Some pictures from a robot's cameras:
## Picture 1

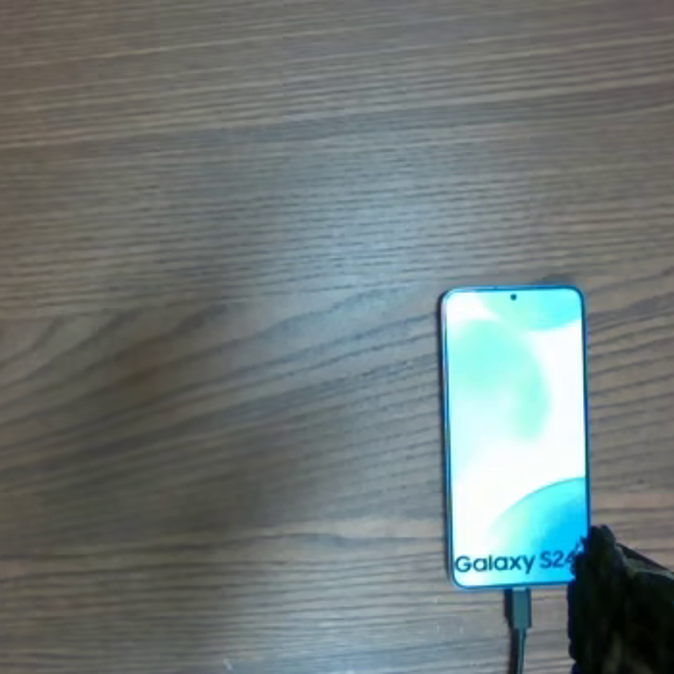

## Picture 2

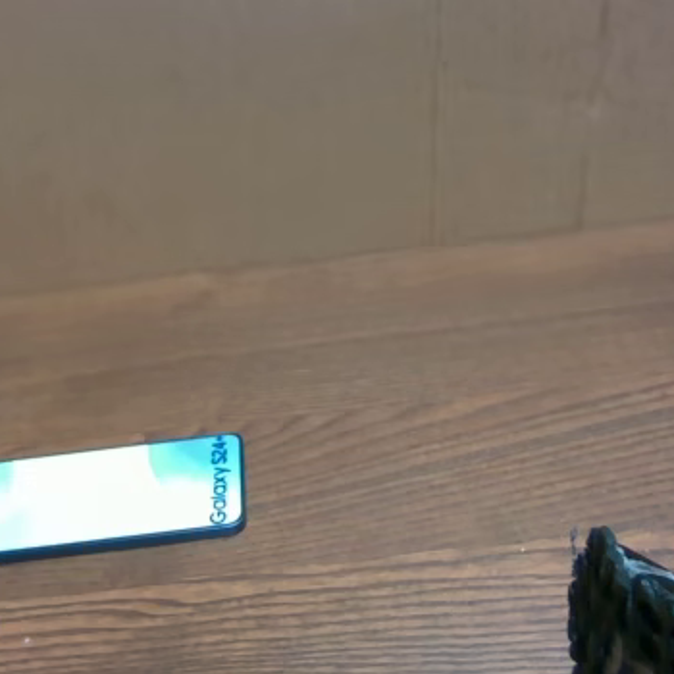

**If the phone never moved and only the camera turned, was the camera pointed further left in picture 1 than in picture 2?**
Yes

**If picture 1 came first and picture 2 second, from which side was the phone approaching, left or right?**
Right

